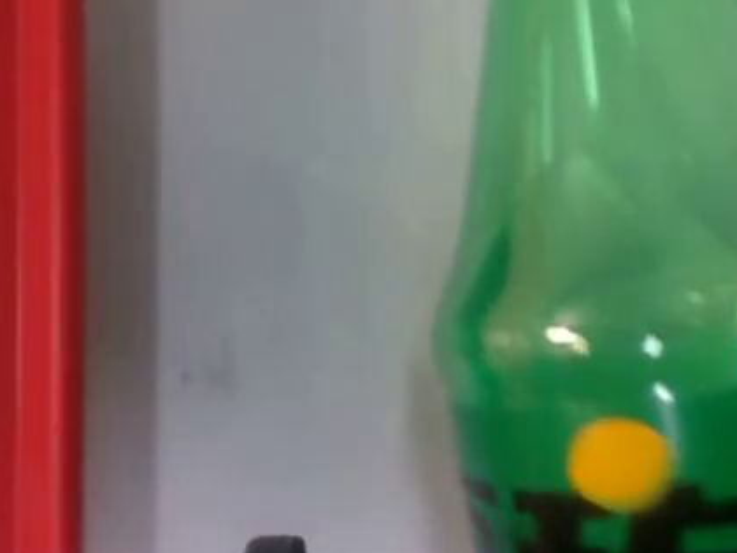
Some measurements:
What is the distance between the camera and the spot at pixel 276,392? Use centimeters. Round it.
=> 17 centimeters
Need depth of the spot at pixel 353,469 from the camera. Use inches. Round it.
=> 7 inches
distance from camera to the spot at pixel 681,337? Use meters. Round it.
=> 0.13 meters
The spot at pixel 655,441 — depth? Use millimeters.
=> 120 millimeters
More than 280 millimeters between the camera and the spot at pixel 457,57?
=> No
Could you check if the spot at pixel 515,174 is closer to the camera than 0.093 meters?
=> No
